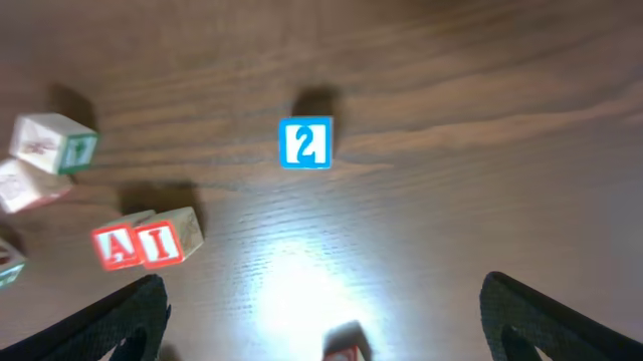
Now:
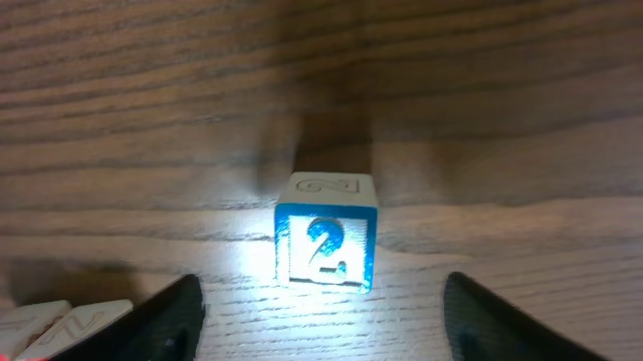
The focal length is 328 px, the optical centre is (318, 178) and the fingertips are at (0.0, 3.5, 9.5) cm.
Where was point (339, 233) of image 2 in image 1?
[311, 135]
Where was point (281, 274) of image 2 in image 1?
[283, 161]
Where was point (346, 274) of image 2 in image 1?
[316, 158]
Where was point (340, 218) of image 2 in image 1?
[311, 126]
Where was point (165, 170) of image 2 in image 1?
[217, 121]
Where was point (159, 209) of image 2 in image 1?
[212, 145]
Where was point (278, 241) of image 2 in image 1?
[280, 141]
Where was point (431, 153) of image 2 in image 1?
[363, 103]
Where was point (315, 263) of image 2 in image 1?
[300, 153]
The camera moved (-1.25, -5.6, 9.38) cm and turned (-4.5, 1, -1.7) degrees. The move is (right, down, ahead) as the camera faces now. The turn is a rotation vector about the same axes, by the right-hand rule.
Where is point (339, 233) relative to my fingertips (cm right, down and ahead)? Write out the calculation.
Same point in image 1: (311, 135)
Lens distortion: small
Without the rotation = (311, 135) rotated by (4.5, -1, 1.7) degrees = (307, 108)
Disparity in y = 108 − 233 = -125 px
Pixels from centre = 108 − 178 = -70 px
Depth = (focal length × move down − pixels from centre × move ahead) ÷ disparity = (328 × (-5.6) − (-70) × 9.38) ÷ (-125) = (-1836.8 − (-656.6)) ÷ (-125) = -1180.2 ÷ (-125) = 9.4 cm
Right of the camera = (x − centre x) × depth ÷ focal length = (339 − 318) × 9.4 ÷ 328 = 0.6 cm
Down from the camera = (y − centre y) × depth ÷ focal length = (233 − 178) × 9.4 ÷ 328 = 1.6 cm
Offset = (right, down, depth) − fingertips = (0.6, 1.6, 9.4) − (0.0, 3.5, 9.5) = (0.6, -1.9, -0.1) cm
Would closing now pinch that exact spot? maybe
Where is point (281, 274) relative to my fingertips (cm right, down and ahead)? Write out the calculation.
Same point in image 1: (283, 161)
Lens distortion: small
Without the rotation = (283, 161) rotated by (4.5, -1, 1.7) degrees = (278, 134)
Disparity in y = 134 − 274 = -140 px
Pixels from centre = 134 − 178 = -44 px
Depth = (focal length × move down − pixels from centre × move ahead) ÷ disparity = (328 × (-5.6) − (-44) × 9.38) ÷ (-140) = (-1836.8 − (-412.72)) ÷ (-140) = -1424.08 ÷ (-140) = 10.2 cm
Right of the camera = (x − centre x) × depth ÷ focal length = (281 − 318) × 10.2 ÷ 328 = -1.2 cm
Down from the camera = (y − centre y) × depth ÷ focal length = (274 − 178) × 10.2 ÷ 328 = 3.0 cm
Offset = (right, down, depth) − fingertips = (-1.2, 3.0, 10.2) − (0.0, 3.5, 9.5) = (-1.2, -0.5, 0.7) cm
Would closing now pinch that exact spot? maybe
